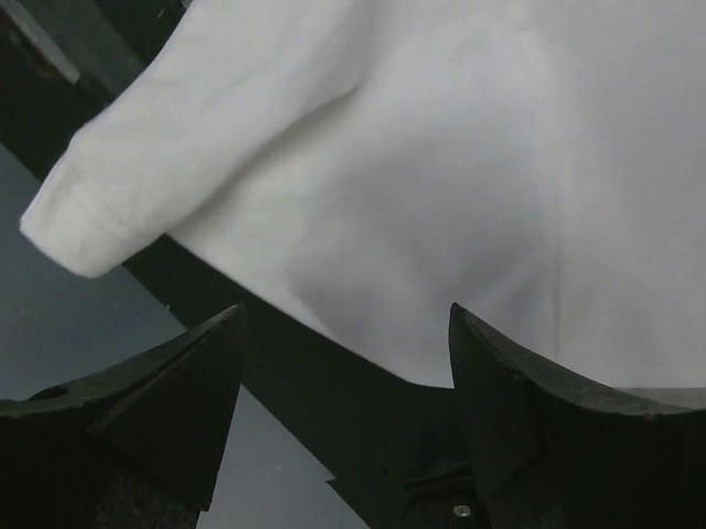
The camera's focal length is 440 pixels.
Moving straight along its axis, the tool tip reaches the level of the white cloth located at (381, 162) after 2.1 inches.
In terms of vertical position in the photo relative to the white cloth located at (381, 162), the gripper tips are further down.
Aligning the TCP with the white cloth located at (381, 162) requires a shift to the right.
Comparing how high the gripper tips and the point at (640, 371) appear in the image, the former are higher.
